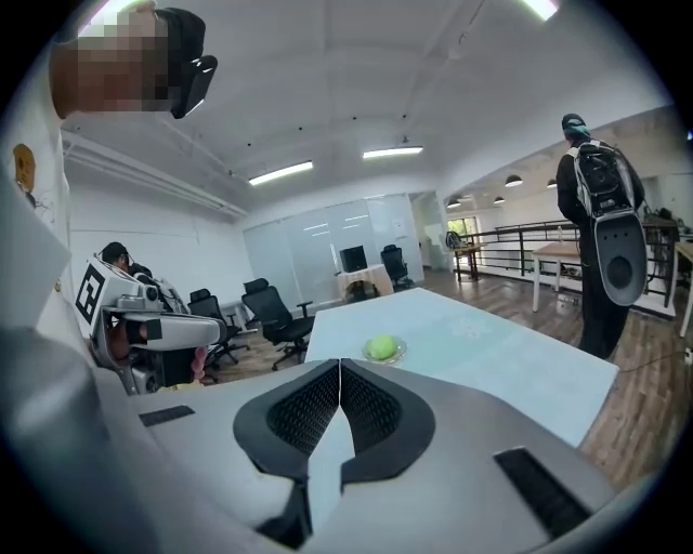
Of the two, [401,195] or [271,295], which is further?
[401,195]

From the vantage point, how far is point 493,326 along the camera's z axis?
0.482 metres

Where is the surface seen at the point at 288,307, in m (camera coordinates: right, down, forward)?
(-1.426, 0.802, 4.037)

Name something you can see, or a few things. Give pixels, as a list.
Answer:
- small clear glass dish (399,352)

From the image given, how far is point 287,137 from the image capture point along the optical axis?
2568 mm

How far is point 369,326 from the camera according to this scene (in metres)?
0.793

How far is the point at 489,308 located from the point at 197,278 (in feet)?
15.250

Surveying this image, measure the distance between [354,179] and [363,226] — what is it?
1254mm

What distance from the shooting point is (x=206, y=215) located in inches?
107.87

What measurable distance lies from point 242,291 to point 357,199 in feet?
11.561

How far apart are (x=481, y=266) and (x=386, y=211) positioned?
285.0 centimetres

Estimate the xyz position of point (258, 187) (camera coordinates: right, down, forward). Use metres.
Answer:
(-2.209, -2.286, 3.633)

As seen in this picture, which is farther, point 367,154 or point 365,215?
point 365,215

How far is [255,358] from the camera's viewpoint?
2.018 metres

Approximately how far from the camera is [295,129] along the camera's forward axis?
7.929 ft

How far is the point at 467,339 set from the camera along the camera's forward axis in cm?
47.9

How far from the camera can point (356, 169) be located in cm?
373.4
